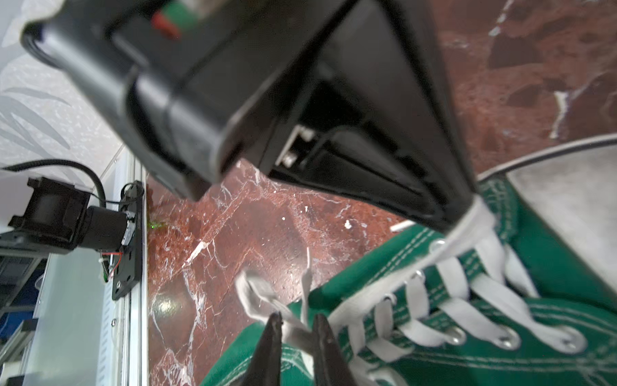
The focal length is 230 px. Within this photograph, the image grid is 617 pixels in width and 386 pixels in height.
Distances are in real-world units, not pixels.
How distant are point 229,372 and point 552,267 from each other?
0.16 metres

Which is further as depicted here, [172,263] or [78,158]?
[78,158]

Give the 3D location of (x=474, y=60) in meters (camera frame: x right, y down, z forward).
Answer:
(0.114, -0.086, 0.167)

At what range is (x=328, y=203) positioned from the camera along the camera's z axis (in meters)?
0.20

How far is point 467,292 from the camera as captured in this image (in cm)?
10.0

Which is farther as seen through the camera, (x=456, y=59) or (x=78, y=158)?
(x=78, y=158)

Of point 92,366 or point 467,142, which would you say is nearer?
point 467,142

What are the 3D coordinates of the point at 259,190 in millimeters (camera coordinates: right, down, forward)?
(-53, -3, 247)

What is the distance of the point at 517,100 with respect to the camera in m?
0.15

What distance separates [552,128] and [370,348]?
146mm

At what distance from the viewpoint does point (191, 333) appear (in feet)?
0.78

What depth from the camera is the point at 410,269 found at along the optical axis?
4.21 inches

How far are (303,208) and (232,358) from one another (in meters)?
0.12

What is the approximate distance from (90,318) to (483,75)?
23.96 inches

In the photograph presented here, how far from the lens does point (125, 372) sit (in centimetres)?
28.1

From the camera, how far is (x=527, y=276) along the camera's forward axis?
94 millimetres

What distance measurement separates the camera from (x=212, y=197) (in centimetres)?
29.0
